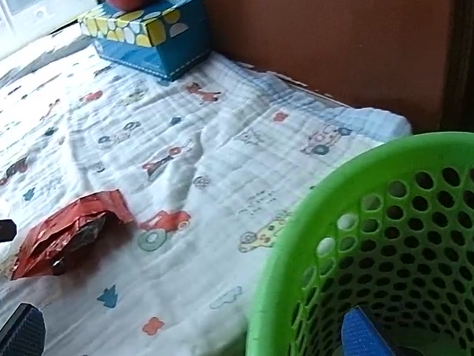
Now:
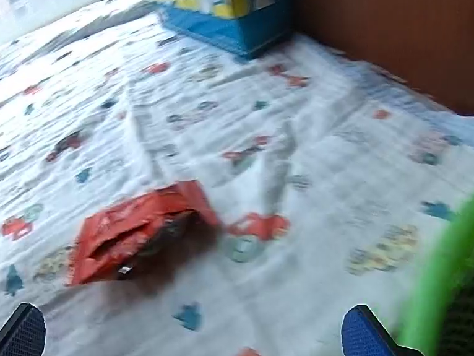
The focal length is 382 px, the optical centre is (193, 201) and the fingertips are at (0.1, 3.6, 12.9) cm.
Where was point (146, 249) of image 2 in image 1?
[72, 245]
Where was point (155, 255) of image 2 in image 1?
[79, 250]
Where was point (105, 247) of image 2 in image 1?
[41, 248]
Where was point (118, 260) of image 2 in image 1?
[50, 257]
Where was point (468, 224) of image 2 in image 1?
[326, 195]
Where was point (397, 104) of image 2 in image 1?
[297, 106]
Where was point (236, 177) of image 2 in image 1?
[151, 183]
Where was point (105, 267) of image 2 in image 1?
[40, 263]
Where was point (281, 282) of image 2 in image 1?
[181, 264]
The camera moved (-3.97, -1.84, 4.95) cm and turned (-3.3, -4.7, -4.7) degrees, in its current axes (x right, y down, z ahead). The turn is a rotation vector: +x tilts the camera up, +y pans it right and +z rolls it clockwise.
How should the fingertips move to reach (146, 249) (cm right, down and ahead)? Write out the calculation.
Same point in image 1: (72, 245)
Lens distortion: too large to triangulate
Depth: about 22.6 cm
Right of the camera = (x - centre x) * depth / focal length = (146 - 193) * 22.6 / 382 = -2.8 cm
Down from the camera = (y - centre y) * depth / focal length = (249 - 201) * 22.6 / 382 = 2.8 cm
Offset = (right, down, depth) - fingertips = (-2.8, 2.8, 22.6) - (0.1, 3.6, 12.9) = (-2.9, -0.8, 9.7) cm
Between the fingers? no
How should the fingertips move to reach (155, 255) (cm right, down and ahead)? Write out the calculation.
Same point in image 1: (79, 250)
Lens distortion: too large to triangulate
Depth: about 24.9 cm
Right of the camera = (x - centre x) * depth / focal length = (155 - 193) * 24.9 / 382 = -2.5 cm
Down from the camera = (y - centre y) * depth / focal length = (255 - 201) * 24.9 / 382 = 3.5 cm
Offset = (right, down, depth) - fingertips = (-2.5, 3.5, 24.9) - (0.1, 3.6, 12.9) = (-2.6, -0.1, 12.0) cm
Between the fingers? no
